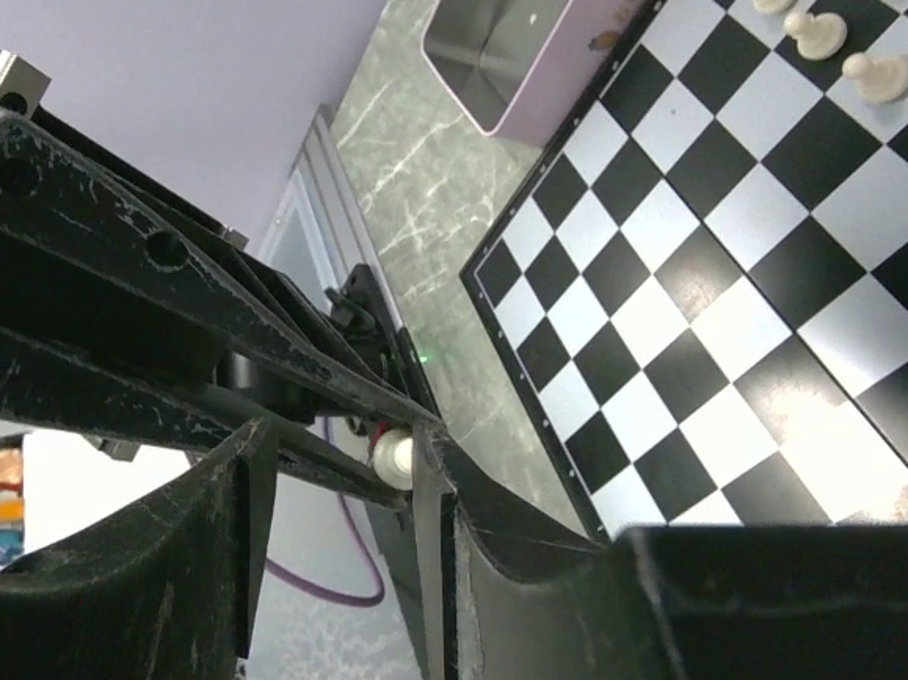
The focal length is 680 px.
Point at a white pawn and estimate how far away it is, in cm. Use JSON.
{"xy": [817, 32], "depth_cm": 24.6}
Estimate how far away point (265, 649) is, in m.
0.735
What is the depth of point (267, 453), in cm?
12.6
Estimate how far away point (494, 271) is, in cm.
41.6
